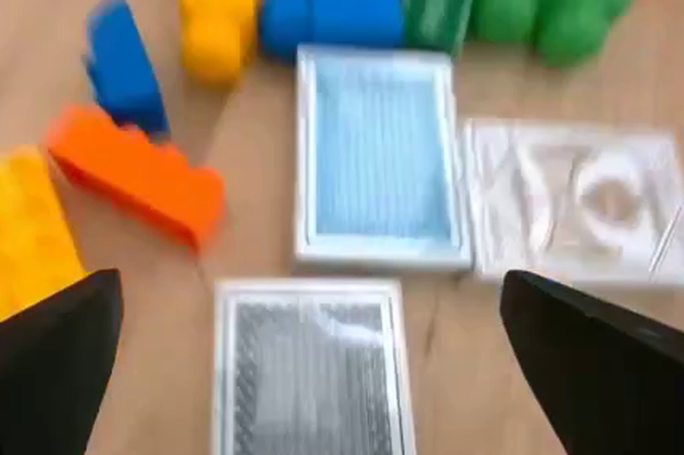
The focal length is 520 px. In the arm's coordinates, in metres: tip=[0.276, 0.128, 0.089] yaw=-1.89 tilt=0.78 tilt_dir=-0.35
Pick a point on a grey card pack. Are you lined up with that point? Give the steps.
Grey card pack: at (309, 379)
Spot straight below the gripper: (289, 353)
Error right in the picture ~ 0.007 m
Error up in the picture ~ -0.008 m
Picture right, in the arm's axes = (cos(yaw), sin(yaw)) = (cos(-1.89), sin(-1.89)) = (-0.314, -0.949)
Picture up, in the arm's axes = (-sin(yaw), cos(yaw)) = (0.949, -0.314)
Move = error right * picture right + error up * picture up = 0.007 * (-0.314, -0.949) + (-0.008) * (0.949, -0.314) = (-0.010, -0.004) m
New position = tip + move = (0.276, 0.128) + (-0.010, -0.004) = (0.266, 0.124) m
Length of the move = sqrt((-0.010)**2 + (-0.004)**2) = 0.011 m
Lined up (within 0.02 m)? 0.011 < 0.02, so yes
